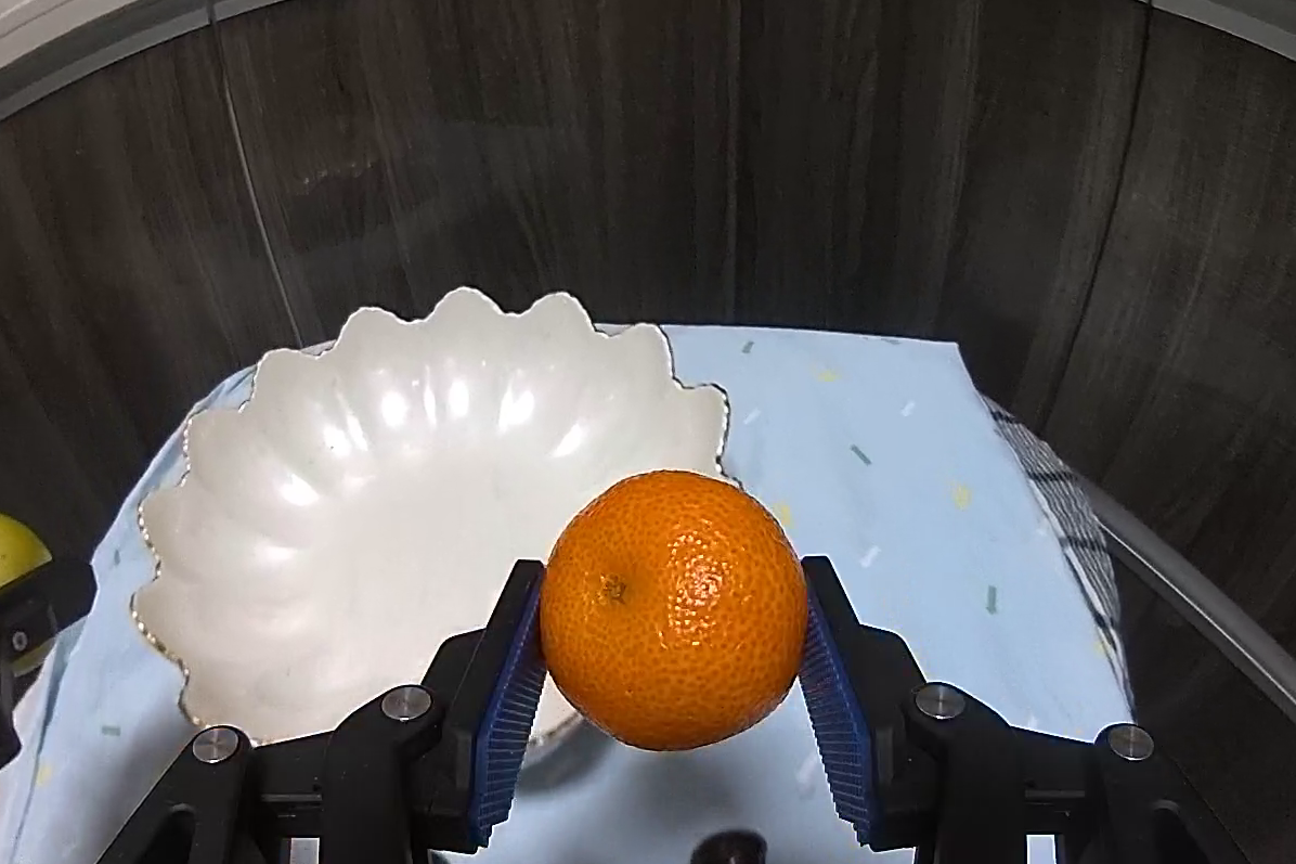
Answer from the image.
- How far away from the viewer does the pale blue cloth located at (873, 448) sit, in inches?
- The distance between the lens and the pale blue cloth located at (873, 448) is 14.3 in.
- How far away from the viewer does the small mandarin located at (674, 584) sit, in inches?
- The distance between the lens and the small mandarin located at (674, 584) is 3.7 in.
- How far away from the viewer does the white scalloped bowl located at (344, 521) sit, in inches?
- The distance between the lens and the white scalloped bowl located at (344, 521) is 12.7 in.
- Could a parallel gripper set to 0.94 in close around the small mandarin located at (674, 584)? True or false?
- False.
- How far do you reckon the white scalloped bowl located at (344, 521) is from the small mandarin located at (674, 584), in inches?
- The distance separating the white scalloped bowl located at (344, 521) and the small mandarin located at (674, 584) is roughly 11.5 in.
